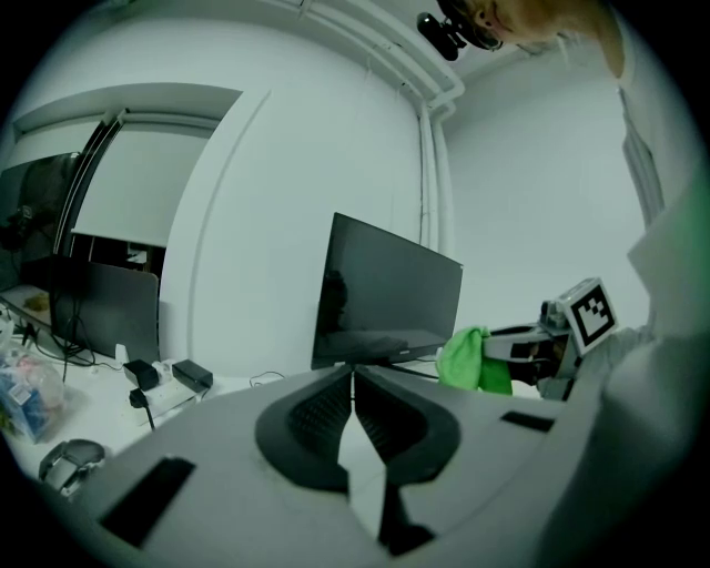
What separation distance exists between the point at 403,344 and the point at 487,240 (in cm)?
91.5

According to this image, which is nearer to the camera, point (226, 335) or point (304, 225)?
point (226, 335)

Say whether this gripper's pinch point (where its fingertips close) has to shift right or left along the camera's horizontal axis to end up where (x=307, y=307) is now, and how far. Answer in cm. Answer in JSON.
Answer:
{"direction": "left", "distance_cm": 17.5}

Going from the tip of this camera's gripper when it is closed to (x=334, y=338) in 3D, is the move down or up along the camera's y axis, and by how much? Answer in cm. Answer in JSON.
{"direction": "down", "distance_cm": 8.3}

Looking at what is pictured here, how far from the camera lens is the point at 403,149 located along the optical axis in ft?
2.970

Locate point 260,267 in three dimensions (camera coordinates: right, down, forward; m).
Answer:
(-0.304, -0.051, 0.500)

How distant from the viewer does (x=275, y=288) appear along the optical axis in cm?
52.7

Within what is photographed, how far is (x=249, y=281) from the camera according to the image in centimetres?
48.2

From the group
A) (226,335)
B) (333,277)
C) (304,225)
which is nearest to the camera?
(333,277)

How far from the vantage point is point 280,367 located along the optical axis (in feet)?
1.702

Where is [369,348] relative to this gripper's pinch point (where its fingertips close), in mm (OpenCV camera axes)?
(37, 131, 344)

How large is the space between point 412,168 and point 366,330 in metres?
1.082

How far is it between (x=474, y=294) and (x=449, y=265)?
476 millimetres

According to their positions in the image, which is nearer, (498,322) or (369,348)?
(369,348)

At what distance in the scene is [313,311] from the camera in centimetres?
59.9

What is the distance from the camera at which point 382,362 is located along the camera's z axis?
57.1 centimetres

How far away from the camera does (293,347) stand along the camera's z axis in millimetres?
553

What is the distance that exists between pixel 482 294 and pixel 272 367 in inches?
44.63

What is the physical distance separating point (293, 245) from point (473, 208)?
3.893 ft

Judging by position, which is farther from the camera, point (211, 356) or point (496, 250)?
point (496, 250)

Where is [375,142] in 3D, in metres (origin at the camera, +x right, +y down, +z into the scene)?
(0.120, -0.796, 0.775)

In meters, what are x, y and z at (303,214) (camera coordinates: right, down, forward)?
(-0.187, -0.254, 0.576)

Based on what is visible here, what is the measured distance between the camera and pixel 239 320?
0.462m

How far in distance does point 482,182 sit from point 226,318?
1646 mm

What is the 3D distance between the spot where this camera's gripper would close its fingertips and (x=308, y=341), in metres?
0.530

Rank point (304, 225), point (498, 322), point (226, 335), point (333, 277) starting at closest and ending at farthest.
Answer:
1. point (333, 277)
2. point (226, 335)
3. point (304, 225)
4. point (498, 322)

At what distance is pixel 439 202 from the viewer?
1057 millimetres
